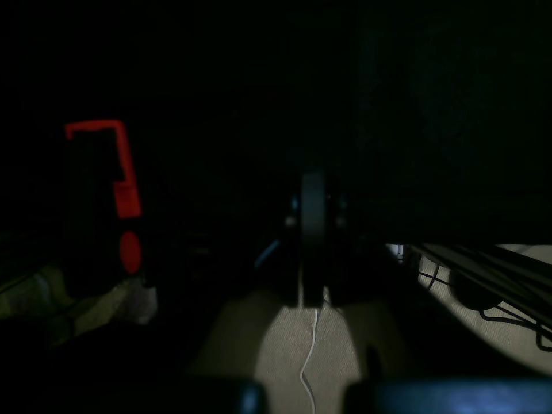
<question>ok so the surface at <328, 380> and the surface at <365, 96>, which one is further away from the camera in this shot
A. the surface at <365, 96> B. the surface at <328, 380></question>
<answer>B</answer>
<question>Where along the depth axis is the surface at <426, 64>, counting from the camera?
A. 7 inches B. 16 inches C. 11 inches D. 25 inches</question>
<answer>A</answer>
<question>Distance from the surface at <328, 380> to the surface at <302, 167>?
A. 39 inches B. 7 inches C. 13 inches D. 22 inches</question>
<answer>A</answer>
